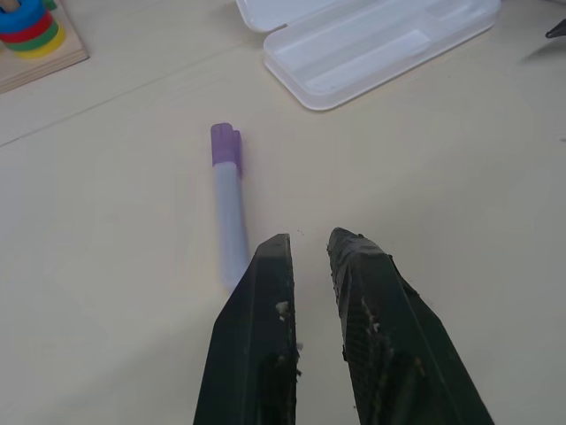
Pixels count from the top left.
depth reading for the spot at 40,125: 30.4 cm
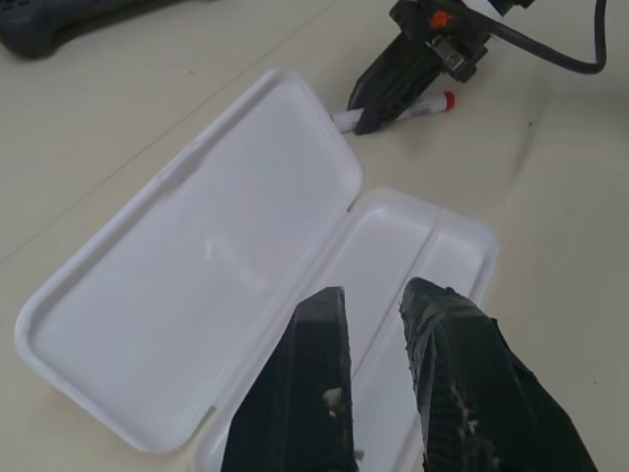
depth reading for the spot at 17,50: 45.0 cm
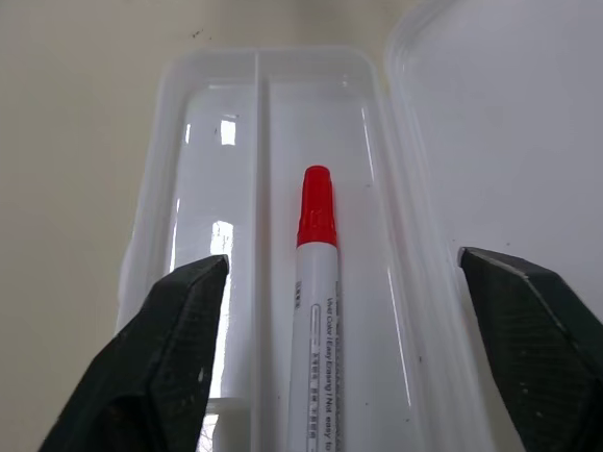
depth reading for the spot at 143,271: 14.5 cm
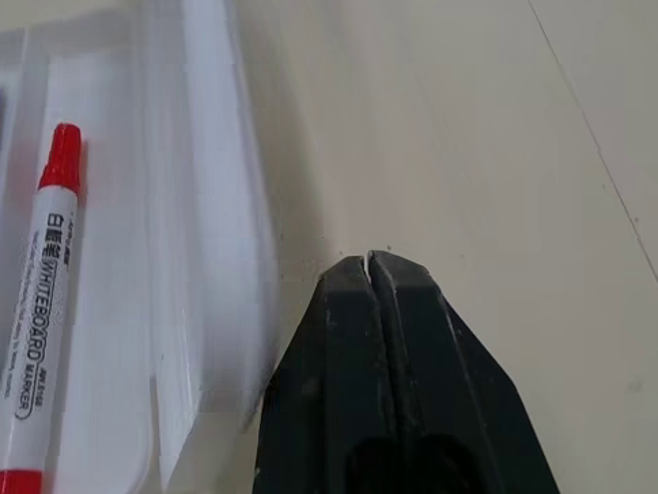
depth reading for the spot at 116,355: 17.2 cm
